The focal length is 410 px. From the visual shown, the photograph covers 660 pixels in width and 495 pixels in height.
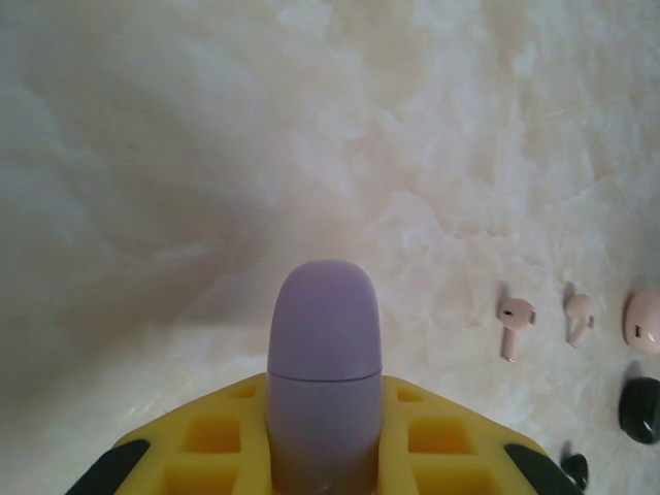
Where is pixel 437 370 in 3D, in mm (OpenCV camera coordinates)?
(50, 52, 176)

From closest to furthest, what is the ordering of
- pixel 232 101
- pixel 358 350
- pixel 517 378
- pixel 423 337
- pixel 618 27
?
pixel 358 350
pixel 232 101
pixel 423 337
pixel 517 378
pixel 618 27

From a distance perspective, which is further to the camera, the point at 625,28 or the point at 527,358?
the point at 625,28

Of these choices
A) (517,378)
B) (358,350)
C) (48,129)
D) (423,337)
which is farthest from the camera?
(517,378)

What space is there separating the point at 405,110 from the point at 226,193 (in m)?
0.082

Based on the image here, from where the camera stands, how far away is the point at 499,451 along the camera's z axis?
0.199 feet

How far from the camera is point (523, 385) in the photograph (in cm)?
21.9

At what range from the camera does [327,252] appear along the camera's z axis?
139 mm

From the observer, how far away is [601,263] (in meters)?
0.272

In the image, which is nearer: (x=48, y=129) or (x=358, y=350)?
(x=358, y=350)

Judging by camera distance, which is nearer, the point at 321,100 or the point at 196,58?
the point at 196,58

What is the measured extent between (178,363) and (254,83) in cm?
8.4

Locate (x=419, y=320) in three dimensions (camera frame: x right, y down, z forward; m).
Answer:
(0.040, 0.029, 0.168)

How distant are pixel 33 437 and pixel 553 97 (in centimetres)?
26.8

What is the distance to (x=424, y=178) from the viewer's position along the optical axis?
0.165 metres

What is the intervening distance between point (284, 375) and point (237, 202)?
6.6 cm

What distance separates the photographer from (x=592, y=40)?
0.817 feet

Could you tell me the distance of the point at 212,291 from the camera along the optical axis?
0.381ft

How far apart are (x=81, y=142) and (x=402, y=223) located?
11.0cm

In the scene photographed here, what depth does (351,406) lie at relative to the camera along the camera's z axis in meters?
0.064

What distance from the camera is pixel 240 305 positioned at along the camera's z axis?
0.121m

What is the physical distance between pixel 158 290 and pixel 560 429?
0.257 m

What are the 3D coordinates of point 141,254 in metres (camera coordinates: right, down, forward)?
(-0.047, 0.001, 0.104)
